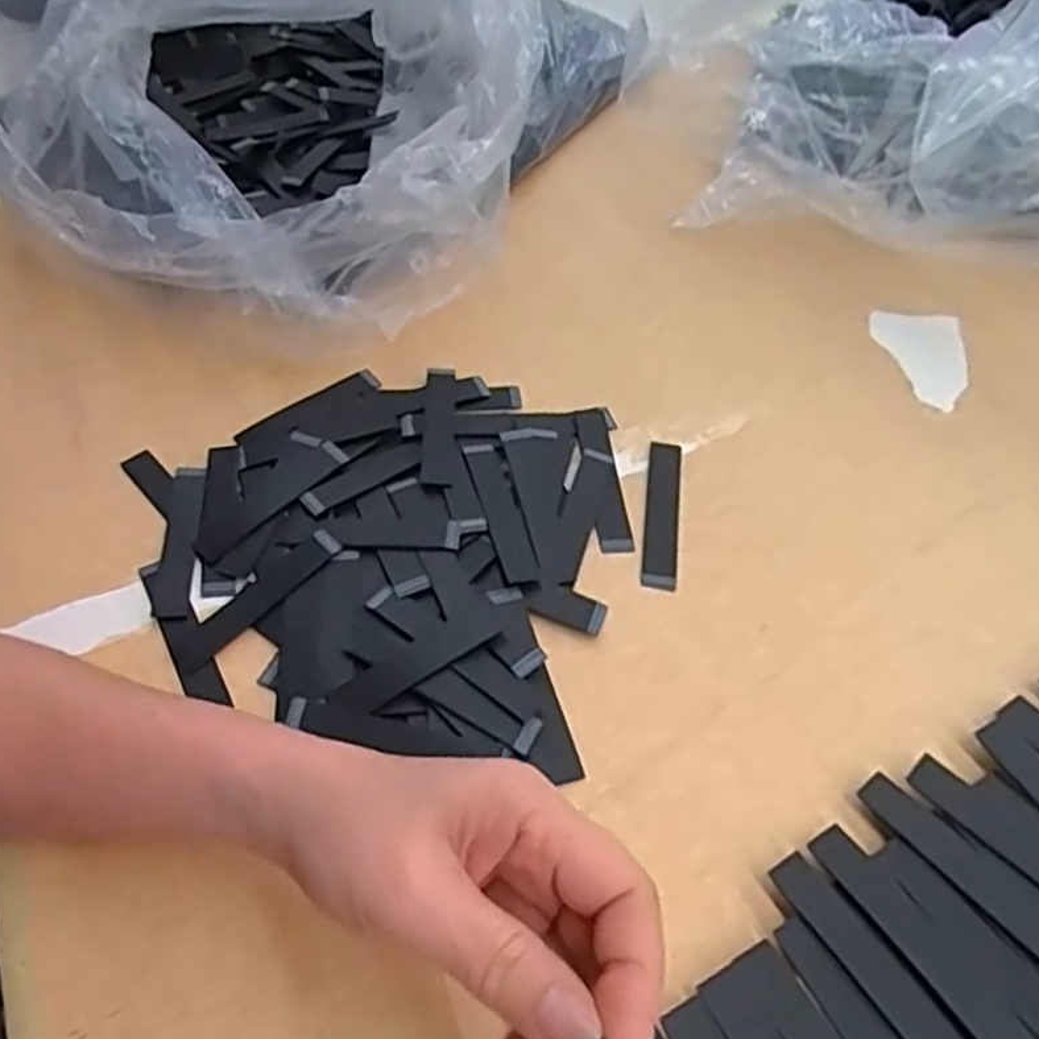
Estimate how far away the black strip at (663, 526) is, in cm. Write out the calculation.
Opposite edges: (666, 443), (658, 590)
Physical size ≈ 7.8 cm
Size in pixels = √((666 − 658)² + (590 − 443)²) = 147 px
Focal length ≈ 850 px
Depth = focal length × physical size / size in pixels = 850 × 7.8 / 147 = 45.1 cm
